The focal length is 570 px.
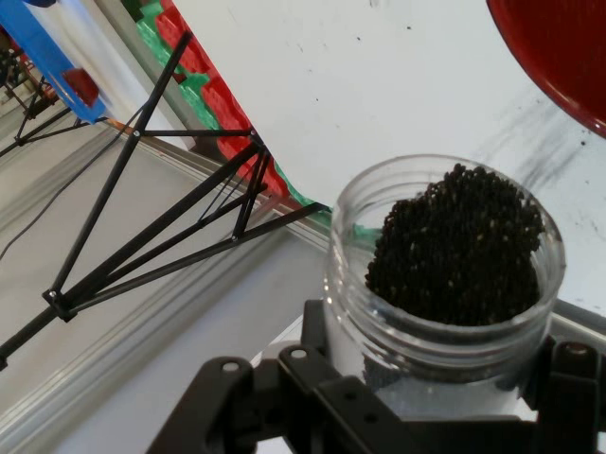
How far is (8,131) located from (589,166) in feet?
11.738

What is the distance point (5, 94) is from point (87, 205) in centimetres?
189.1

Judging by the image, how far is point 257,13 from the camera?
590mm

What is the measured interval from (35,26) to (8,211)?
926 mm

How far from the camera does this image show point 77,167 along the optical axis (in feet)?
8.100

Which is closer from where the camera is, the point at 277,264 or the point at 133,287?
the point at 133,287

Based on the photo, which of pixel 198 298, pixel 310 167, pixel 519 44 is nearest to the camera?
pixel 519 44

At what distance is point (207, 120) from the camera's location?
125.8 centimetres

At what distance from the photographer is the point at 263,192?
1.273 meters

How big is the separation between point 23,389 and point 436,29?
1.148 meters

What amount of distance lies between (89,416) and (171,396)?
0.600 ft

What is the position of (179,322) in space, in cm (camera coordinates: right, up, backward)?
(-24.6, -18.9, -114.1)

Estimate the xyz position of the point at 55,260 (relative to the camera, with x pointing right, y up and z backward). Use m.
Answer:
(-0.783, -0.106, -1.824)

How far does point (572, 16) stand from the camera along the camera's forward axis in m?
0.256

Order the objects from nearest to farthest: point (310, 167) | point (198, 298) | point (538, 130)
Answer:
1. point (538, 130)
2. point (310, 167)
3. point (198, 298)

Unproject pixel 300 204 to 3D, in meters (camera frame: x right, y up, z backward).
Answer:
(-0.005, 0.045, -1.159)

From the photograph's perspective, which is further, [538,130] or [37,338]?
[37,338]

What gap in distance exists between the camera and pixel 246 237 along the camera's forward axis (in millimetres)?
908

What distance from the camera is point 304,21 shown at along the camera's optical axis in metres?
0.524

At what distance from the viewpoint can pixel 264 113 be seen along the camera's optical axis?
78.0 centimetres

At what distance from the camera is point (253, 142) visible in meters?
1.018

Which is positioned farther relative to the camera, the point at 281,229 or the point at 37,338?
the point at 37,338

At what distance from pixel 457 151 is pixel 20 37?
68.90 inches
